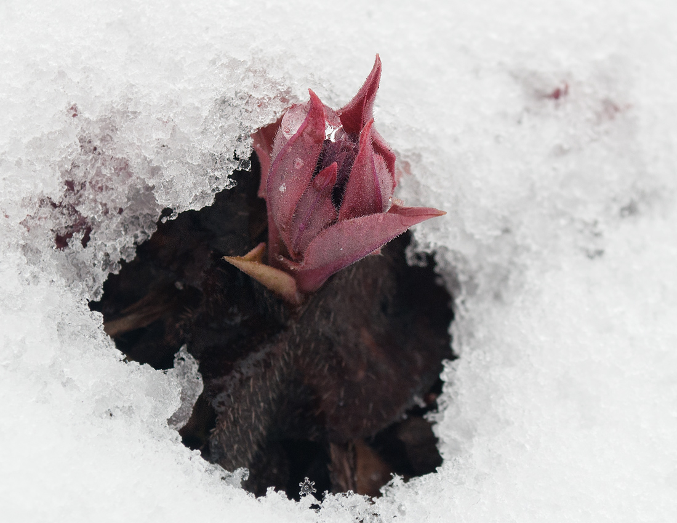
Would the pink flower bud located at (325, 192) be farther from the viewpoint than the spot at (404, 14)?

No.

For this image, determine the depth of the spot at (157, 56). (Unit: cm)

Around 8.4 centimetres.

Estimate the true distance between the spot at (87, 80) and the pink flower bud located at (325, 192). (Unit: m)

Around 0.029 metres.

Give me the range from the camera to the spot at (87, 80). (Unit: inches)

Around 3.2 inches.

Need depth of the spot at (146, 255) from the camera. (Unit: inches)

Around 3.7 inches.

